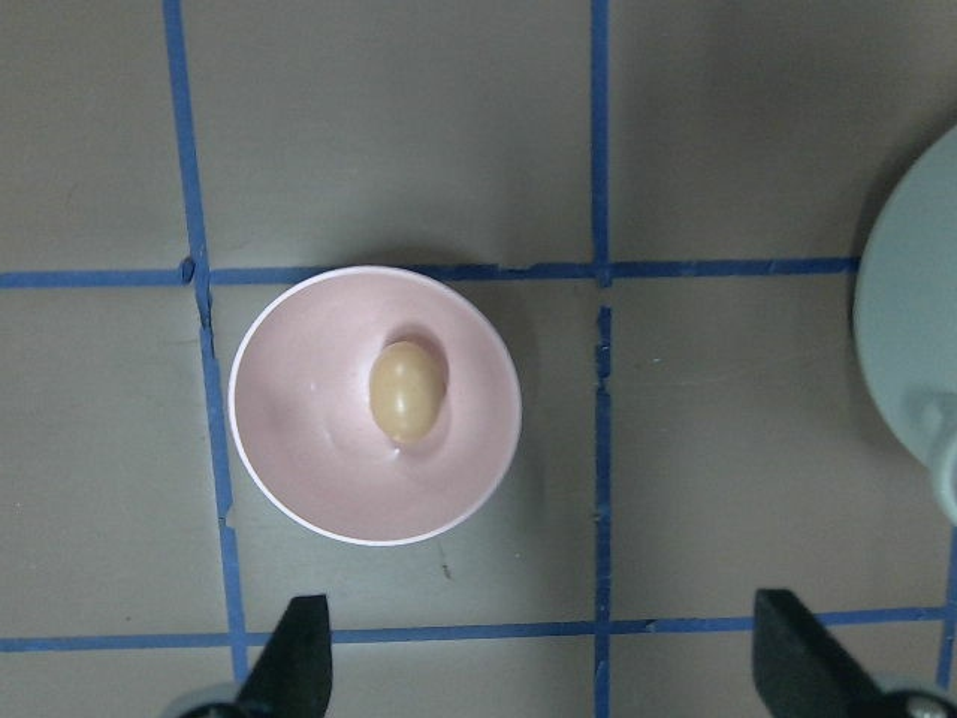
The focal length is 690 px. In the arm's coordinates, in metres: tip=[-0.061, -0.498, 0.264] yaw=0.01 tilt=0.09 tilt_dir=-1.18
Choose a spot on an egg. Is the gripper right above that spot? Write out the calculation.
Egg: at (407, 382)
Going straight down, the gripper lands at: (491, 386)
Gap right in the image ~ -0.047 m
Gap up in the image ~ 0.003 m
Image right, in the arm's axes = (cos(yaw), sin(yaw)) = (cos(0.01), sin(0.01)) = (1.000, 0.010)
Image up, in the arm's axes = (-sin(yaw), cos(yaw)) = (-0.010, 1.000)
Move = gap right * image right + gap up * image up = -0.047 * (1.000, 0.010) + 0.003 * (-0.010, 1.000) = (-0.047, 0.003) m
Target = tip + move = (-0.061, -0.498) + (-0.047, 0.003) = (-0.108, -0.495) m
Length of the move = sqrt((-0.047)**2 + 0.003**2) = 0.047 m
Lined up (within 0.02 m)? 0.047 >= 0.02, so no
